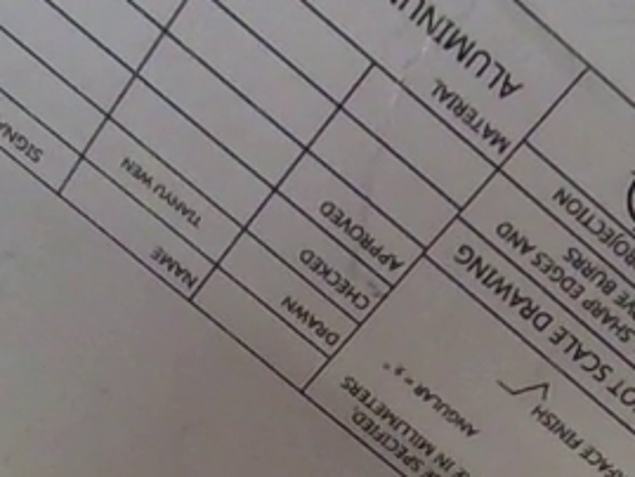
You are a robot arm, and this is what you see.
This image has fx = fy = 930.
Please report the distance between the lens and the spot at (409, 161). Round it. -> Maybe 8 cm.
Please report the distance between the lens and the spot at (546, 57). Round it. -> 8 cm.
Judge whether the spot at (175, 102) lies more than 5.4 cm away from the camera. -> Yes
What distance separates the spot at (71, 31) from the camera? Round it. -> About 8 cm.
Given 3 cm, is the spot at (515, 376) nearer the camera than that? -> No
